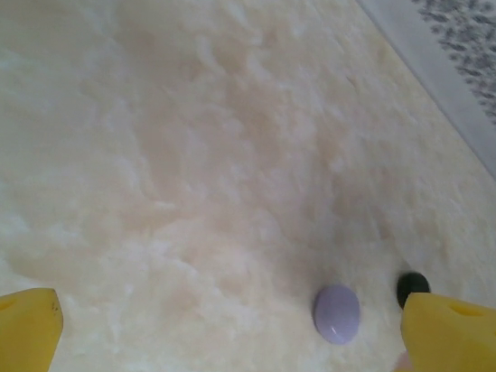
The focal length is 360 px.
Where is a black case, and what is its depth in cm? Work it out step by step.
Position in the image: (412, 284)
Edges: (396, 294), (424, 277)
Size in pixels = sqrt((424 - 396)**2 + (294 - 277)**2) = 33 px
True size ~ 3.8 cm
Depth = focal length * true size / size in pixels = 360 * 3.8 / 33 = 41.5 cm
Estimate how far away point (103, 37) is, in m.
0.220
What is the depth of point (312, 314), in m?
0.303
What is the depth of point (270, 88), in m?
0.310
